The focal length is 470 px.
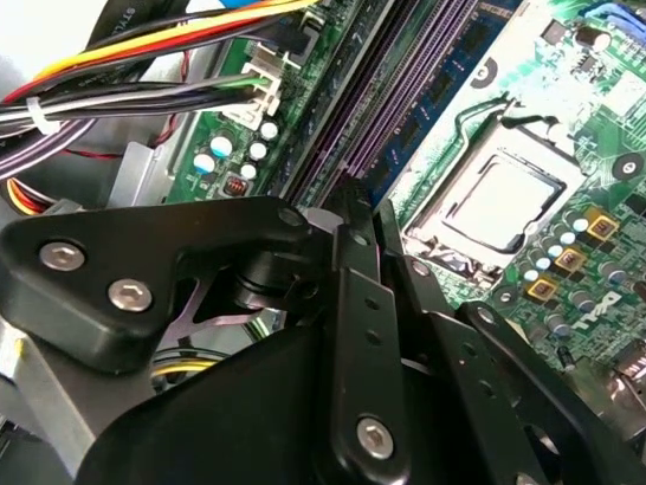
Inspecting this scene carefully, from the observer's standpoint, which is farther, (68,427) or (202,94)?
(202,94)

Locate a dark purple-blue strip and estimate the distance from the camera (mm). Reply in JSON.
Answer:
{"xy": [408, 91], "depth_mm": 162}

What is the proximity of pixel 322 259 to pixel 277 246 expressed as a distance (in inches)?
0.56

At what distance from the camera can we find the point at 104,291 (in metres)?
0.072

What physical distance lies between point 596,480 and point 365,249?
0.071 meters

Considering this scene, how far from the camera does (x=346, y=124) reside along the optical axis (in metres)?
0.167

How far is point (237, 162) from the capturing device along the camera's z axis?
17.5 cm

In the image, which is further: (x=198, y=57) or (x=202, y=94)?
(x=198, y=57)

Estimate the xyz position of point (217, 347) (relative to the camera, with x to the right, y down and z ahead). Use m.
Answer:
(-0.056, 0.055, 0.247)

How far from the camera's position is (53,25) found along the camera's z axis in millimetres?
168

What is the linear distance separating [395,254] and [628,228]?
0.408 feet

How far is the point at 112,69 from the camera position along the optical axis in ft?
0.371

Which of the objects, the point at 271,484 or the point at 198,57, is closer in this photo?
the point at 271,484

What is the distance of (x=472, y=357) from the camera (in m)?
0.095

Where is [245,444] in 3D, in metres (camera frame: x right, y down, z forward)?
(-0.011, 0.028, 0.065)

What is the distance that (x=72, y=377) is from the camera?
0.069m

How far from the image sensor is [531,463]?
0.074 metres

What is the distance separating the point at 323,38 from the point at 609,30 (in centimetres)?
9.6
